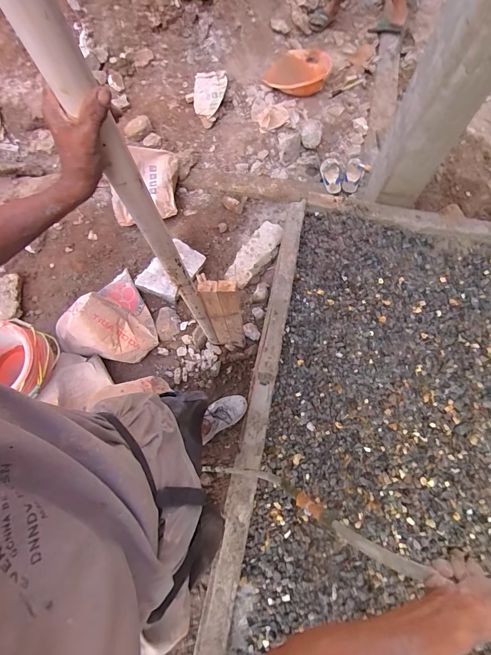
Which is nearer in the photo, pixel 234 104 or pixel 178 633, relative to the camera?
pixel 178 633

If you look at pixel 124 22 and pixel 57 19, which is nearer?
pixel 57 19

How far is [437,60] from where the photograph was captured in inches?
35.54

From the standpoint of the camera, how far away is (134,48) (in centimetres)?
159.4

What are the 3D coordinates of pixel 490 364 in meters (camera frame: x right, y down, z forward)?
(0.908, 0.134, 1.171)

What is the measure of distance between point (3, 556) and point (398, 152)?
1482mm

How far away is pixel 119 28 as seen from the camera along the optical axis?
1.678m

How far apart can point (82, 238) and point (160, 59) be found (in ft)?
3.933

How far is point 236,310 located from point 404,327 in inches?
27.59

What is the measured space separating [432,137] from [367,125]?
82.0cm

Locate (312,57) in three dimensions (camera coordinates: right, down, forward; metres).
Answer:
(0.382, -1.562, 1.679)

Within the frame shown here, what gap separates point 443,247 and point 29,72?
2.404 m

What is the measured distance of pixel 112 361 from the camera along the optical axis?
126.9 cm

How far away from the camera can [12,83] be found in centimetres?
168.5

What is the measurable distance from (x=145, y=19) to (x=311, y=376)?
2152mm

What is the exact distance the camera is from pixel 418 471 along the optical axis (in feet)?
3.587

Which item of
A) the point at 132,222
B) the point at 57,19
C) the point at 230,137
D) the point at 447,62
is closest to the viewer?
the point at 57,19

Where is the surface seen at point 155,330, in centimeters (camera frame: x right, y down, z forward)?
(-39.3, 0.8, 132.1)

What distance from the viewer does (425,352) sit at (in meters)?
1.207

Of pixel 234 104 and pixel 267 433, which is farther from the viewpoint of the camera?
pixel 234 104

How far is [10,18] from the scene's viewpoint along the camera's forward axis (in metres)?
0.243

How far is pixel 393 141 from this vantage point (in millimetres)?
1216

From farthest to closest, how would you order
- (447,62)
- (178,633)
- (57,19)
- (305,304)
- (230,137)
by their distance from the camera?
(230,137) > (305,304) > (447,62) > (178,633) > (57,19)
